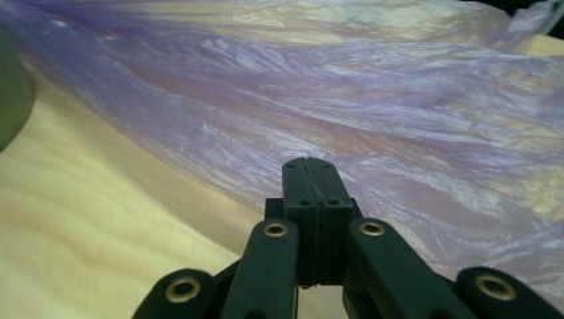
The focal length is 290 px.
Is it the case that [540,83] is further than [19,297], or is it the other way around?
[540,83]

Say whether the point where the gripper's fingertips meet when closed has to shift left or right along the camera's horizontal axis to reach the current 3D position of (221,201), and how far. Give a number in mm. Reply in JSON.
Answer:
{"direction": "left", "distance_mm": 40}

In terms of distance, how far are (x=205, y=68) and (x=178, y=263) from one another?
0.482ft

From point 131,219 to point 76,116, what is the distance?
90 mm

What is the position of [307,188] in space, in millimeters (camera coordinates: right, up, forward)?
(8, -8, 85)

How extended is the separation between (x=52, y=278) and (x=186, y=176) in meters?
0.07

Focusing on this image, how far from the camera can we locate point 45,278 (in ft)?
0.40

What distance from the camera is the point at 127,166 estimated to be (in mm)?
161

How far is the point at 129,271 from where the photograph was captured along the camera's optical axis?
126 mm

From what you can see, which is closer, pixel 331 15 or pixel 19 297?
pixel 19 297

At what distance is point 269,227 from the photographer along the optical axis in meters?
0.07

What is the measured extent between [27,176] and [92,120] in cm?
4.7

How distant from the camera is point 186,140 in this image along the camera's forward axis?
17.6 centimetres

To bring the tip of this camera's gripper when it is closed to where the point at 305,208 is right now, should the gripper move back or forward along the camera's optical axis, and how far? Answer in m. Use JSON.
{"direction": "back", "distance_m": 0.036}

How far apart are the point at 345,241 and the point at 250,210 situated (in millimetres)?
81

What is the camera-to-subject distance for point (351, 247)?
6.8cm

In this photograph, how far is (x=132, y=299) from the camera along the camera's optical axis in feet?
0.39

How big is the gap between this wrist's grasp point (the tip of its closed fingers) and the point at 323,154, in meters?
0.07

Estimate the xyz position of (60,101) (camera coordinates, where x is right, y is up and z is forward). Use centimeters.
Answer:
(-14.6, 3.8, 19.0)

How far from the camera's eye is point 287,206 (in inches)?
3.00

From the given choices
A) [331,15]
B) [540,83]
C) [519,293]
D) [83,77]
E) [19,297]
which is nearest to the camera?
[519,293]

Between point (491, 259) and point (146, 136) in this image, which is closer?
point (491, 259)

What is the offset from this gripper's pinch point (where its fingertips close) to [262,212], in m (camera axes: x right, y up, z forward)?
(-0.018, -0.020, 0.031)

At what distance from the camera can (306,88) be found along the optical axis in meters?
0.21

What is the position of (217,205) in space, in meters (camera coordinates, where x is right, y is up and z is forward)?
(-0.033, -0.024, 0.149)

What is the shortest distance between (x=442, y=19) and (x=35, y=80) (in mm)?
356

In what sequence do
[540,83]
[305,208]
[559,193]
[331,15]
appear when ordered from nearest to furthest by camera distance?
1. [305,208]
2. [559,193]
3. [540,83]
4. [331,15]
